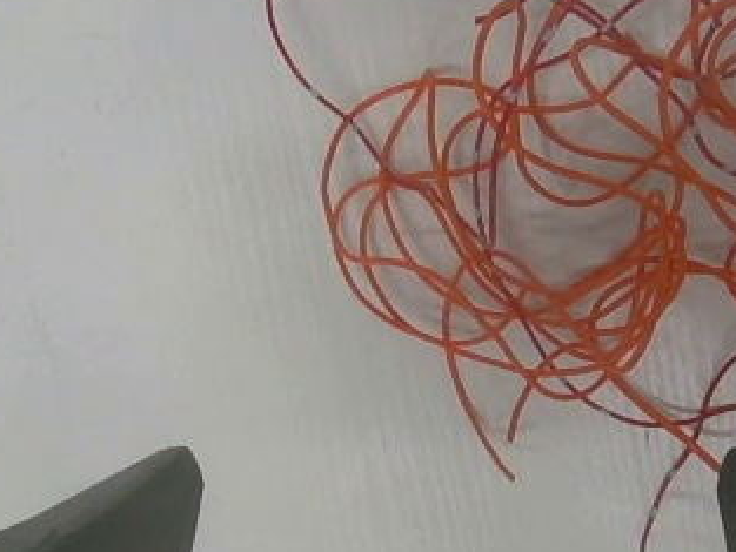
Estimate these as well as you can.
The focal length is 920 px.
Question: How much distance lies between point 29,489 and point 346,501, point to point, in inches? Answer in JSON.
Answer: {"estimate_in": 5.2}

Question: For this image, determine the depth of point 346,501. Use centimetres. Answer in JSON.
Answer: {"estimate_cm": 29.7}

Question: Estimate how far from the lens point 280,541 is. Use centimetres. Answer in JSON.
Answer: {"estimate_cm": 31.1}

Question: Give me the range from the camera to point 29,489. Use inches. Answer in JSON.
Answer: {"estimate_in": 13.8}

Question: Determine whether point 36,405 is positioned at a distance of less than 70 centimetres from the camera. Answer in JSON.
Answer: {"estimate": true}

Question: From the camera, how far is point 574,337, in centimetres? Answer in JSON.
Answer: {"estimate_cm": 25.5}

